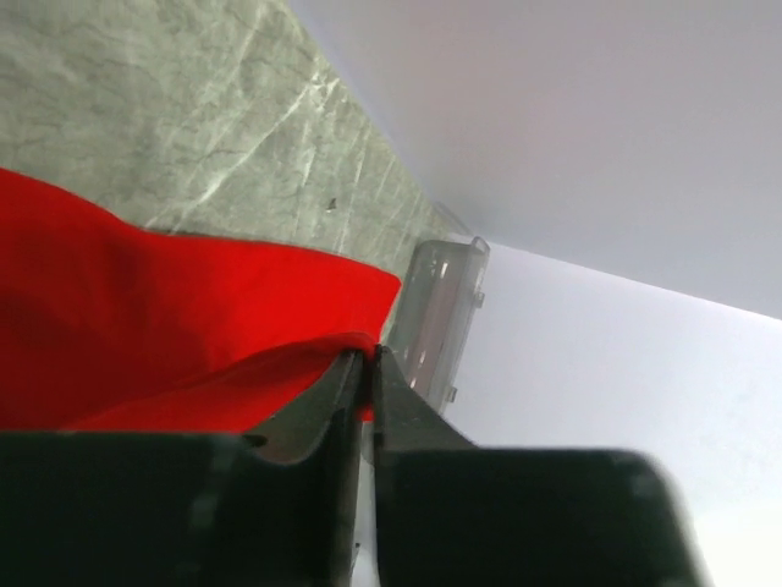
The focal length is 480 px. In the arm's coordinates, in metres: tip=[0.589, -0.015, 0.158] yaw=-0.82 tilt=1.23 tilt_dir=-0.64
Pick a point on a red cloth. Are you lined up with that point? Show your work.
Red cloth: at (135, 329)
Where the gripper would land if lowered vertically: (63, 265)
Gap right in the picture: about 0.017 m
Gap up in the picture: about -0.050 m
Picture right, in the arm's axes = (cos(yaw), sin(yaw)) = (cos(-0.82), sin(-0.82)) = (0.682, -0.731)
Picture up, in the arm's axes = (-sin(yaw), cos(yaw)) = (0.731, 0.682)
Move = gap right * picture right + gap up * picture up = 0.017 * (0.682, -0.731) + (-0.050) * (0.731, 0.682) = (-0.025, -0.047) m
New position = tip + move = (0.589, -0.015) + (-0.025, -0.047) = (0.564, -0.062) m
Distance to move = sqrt((-0.025)^2 + (-0.047)^2) = 0.053 m
Lined up (within 0.02 m)? 0.053 >= 0.02, so no
